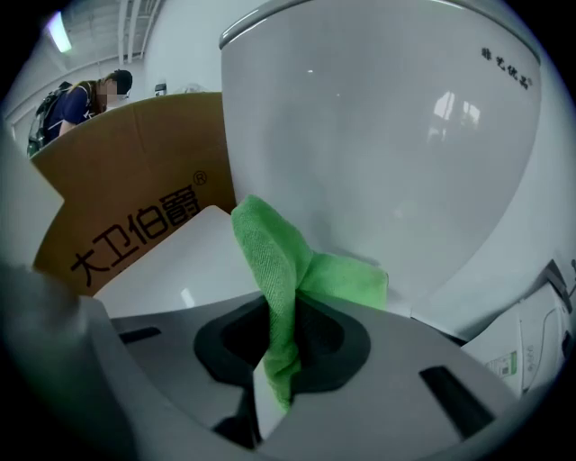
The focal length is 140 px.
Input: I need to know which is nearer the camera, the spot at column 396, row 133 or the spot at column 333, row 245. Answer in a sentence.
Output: Between the spot at column 396, row 133 and the spot at column 333, row 245, the one more in the foreground is the spot at column 396, row 133.
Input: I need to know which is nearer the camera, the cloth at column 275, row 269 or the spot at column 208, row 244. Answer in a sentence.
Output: Between the cloth at column 275, row 269 and the spot at column 208, row 244, the one more in the foreground is the cloth at column 275, row 269.
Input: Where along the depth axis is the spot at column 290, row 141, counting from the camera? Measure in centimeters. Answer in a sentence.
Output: The range from the camera to the spot at column 290, row 141 is 12.6 cm.
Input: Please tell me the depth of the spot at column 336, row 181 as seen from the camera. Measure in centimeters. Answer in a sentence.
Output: As far as I can tell, the spot at column 336, row 181 is 12.0 cm from the camera.
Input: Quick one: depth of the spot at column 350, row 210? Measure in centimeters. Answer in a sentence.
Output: Seen from the camera, the spot at column 350, row 210 lies at a depth of 12.5 cm.
